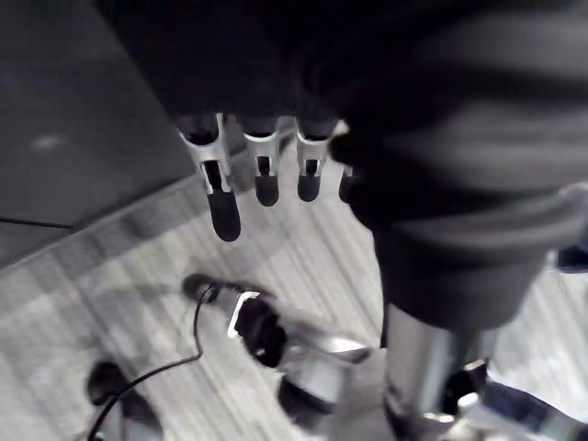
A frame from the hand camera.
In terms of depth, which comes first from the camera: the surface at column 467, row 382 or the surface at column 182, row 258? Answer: surface at column 467, row 382
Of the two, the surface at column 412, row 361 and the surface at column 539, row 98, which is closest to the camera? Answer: surface at column 539, row 98
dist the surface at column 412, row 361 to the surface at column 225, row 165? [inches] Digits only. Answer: 4.8
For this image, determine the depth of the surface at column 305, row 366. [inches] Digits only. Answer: 10.8
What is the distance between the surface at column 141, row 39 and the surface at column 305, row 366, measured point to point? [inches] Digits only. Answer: 11.0
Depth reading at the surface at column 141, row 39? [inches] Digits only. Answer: 2.5
